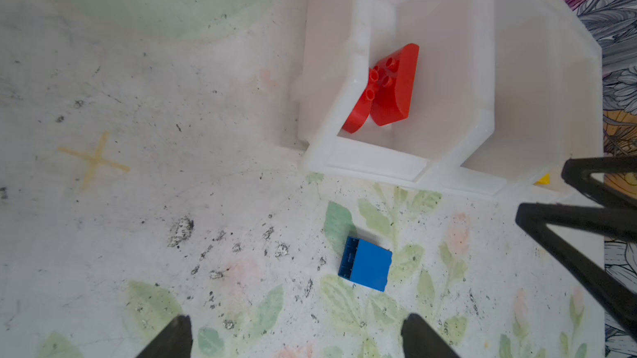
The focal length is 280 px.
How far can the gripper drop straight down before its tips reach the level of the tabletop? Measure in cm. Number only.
9.5
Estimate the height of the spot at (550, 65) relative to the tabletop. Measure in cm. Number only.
7.5
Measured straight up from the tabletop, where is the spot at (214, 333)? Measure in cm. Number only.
0.0
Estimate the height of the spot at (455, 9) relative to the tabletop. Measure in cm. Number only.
6.2
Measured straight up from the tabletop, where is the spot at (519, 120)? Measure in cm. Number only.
5.3
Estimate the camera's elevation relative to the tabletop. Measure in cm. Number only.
18.2
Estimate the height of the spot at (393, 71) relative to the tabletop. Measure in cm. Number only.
2.7
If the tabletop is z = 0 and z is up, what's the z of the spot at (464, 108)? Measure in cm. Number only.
7.0
